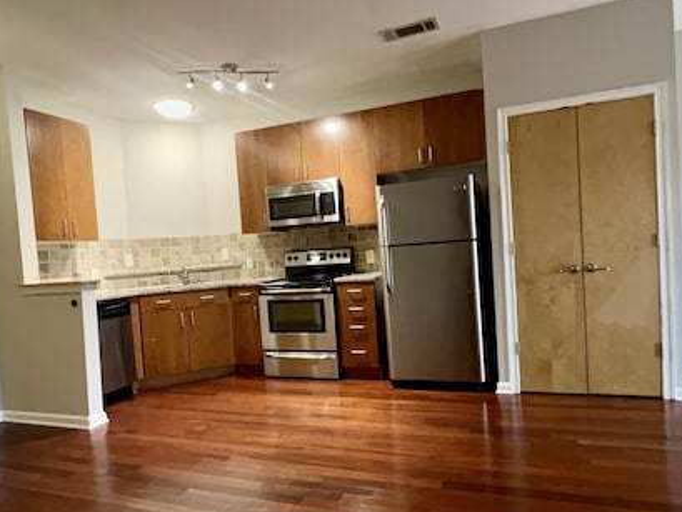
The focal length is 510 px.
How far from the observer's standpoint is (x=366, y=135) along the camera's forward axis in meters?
4.52

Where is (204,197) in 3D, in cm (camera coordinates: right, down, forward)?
(-145, -61, 543)

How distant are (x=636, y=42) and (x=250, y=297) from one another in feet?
11.5

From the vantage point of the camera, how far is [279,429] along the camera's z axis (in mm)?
3179

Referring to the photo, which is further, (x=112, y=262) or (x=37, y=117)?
(x=112, y=262)

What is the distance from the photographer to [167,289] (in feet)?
14.6

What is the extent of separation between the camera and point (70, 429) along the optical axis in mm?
3399

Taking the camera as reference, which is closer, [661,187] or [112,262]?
[661,187]

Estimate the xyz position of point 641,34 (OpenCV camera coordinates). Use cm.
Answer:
(183, -135, 319)

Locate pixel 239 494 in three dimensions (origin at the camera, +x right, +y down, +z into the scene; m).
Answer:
(-0.47, 1.10, 2.32)

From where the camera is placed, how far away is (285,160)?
4.83 metres

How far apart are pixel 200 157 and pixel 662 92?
13.5 feet

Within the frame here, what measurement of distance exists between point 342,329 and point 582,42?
272 centimetres

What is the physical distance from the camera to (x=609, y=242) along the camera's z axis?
3350 millimetres

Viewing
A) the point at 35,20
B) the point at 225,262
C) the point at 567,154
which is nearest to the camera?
the point at 35,20

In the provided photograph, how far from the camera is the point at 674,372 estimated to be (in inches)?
128

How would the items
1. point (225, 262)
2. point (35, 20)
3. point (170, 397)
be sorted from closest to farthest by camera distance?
1. point (35, 20)
2. point (170, 397)
3. point (225, 262)

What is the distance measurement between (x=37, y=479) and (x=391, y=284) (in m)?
2.59

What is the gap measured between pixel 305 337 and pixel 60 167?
7.81 ft

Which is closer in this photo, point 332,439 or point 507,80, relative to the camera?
point 332,439

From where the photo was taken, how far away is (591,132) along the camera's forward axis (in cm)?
334

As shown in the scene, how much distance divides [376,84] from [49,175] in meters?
2.73

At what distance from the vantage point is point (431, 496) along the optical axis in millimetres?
2194
